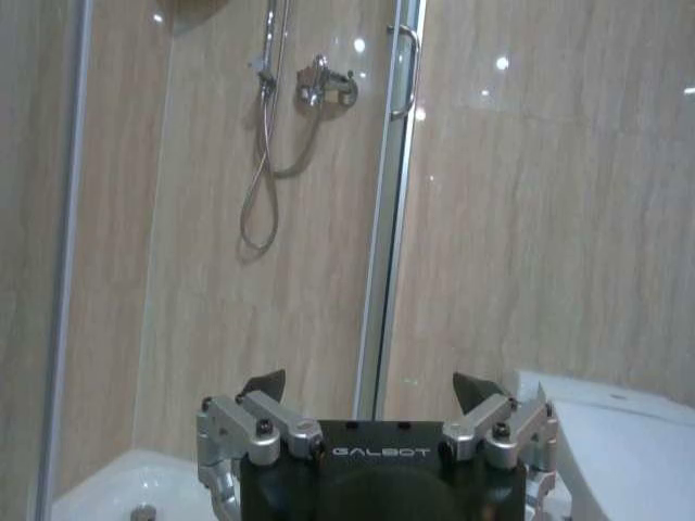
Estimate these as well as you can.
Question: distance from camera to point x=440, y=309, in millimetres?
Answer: 1175 millimetres from the camera.

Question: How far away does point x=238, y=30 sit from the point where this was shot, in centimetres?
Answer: 124.3 centimetres, roughly.

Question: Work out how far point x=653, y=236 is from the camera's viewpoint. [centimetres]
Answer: Its depth is about 113.4 centimetres.

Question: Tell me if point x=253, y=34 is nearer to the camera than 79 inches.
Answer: yes

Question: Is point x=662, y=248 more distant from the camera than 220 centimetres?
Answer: no

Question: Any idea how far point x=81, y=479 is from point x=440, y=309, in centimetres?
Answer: Straight line: 115.8 centimetres.

